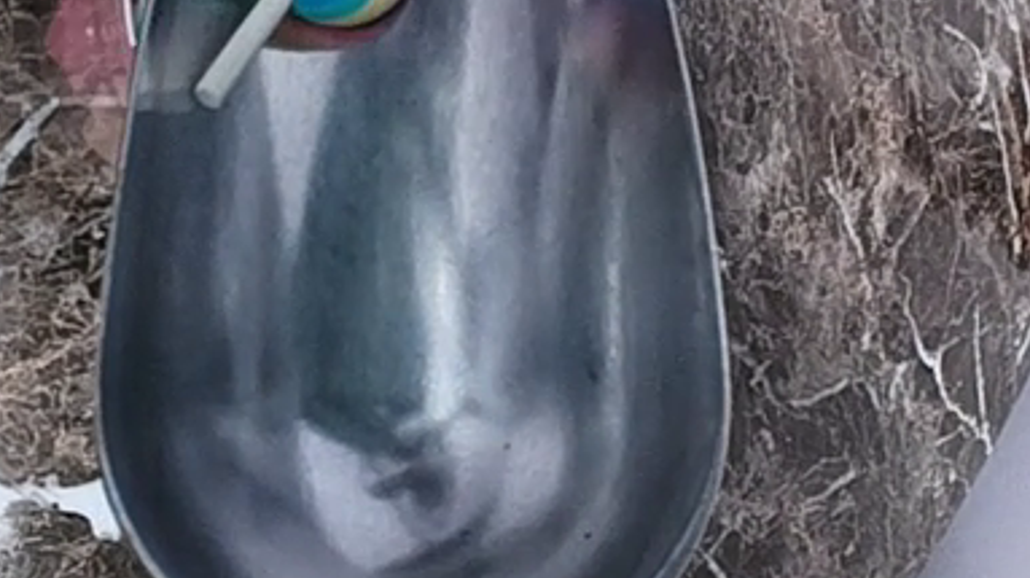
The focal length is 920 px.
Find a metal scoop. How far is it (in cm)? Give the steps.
Pixel: (412, 364)
Endpoints: (100, 389), (727, 389)
Apparent size = 727 - 100 = 627 px
Real size ~ 5.8 cm
Distance = focal length * real size / apparent size = 920 * 5.8 / 627 = 8.5 cm
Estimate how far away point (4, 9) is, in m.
0.179
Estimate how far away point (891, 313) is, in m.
0.375
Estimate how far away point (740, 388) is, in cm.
32.9
